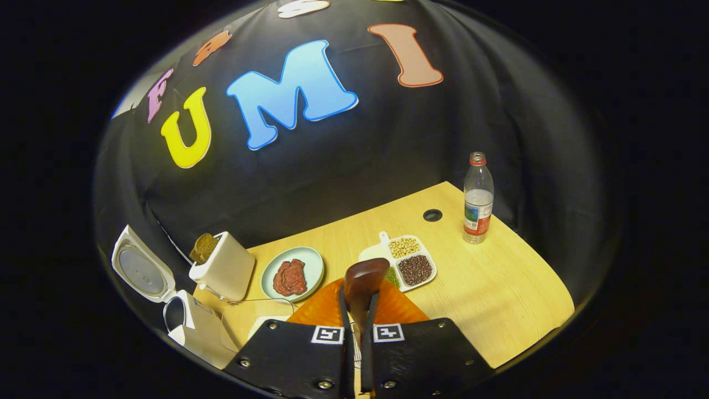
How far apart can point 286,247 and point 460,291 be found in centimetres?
52.0

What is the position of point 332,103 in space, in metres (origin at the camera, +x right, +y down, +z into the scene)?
(-0.059, -0.282, 0.377)

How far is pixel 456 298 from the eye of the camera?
0.799 feet

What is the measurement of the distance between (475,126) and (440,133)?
13.6cm

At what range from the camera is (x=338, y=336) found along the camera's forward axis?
5.8cm

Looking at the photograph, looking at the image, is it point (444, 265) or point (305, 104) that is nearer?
point (444, 265)

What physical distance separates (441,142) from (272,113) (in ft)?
1.580

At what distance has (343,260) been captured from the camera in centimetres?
42.9

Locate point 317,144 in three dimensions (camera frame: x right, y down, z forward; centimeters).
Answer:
(-10.1, -17.3, 43.3)

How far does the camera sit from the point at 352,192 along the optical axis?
516mm

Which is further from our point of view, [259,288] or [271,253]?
[271,253]

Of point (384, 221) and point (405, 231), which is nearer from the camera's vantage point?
point (405, 231)

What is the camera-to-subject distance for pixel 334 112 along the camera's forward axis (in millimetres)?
391

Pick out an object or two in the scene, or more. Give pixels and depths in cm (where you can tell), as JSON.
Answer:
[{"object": "glossy wooden spoon", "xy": [363, 280], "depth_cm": 9.6}, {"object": "open white rice cooker", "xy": [185, 324]}]

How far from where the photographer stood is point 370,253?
41.1 centimetres

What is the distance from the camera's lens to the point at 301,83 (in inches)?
13.43

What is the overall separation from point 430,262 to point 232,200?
2.018 ft

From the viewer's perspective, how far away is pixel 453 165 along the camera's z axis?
19.33 inches
